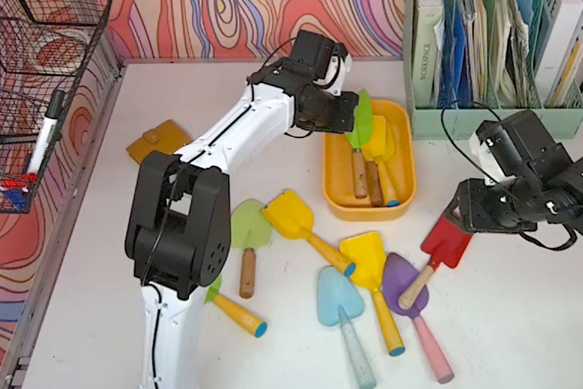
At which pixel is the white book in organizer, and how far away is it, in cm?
(574, 30), 98.7 cm
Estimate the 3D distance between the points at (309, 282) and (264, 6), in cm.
57.5
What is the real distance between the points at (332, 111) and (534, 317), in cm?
45.6
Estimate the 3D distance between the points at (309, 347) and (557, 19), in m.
0.686
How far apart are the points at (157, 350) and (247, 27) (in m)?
0.746
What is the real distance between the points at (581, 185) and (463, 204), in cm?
19.7
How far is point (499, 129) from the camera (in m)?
0.623
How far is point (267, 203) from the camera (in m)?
0.994
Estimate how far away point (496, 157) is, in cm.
63.9
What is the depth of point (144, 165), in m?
0.560
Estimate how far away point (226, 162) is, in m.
0.580
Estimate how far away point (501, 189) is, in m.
0.677
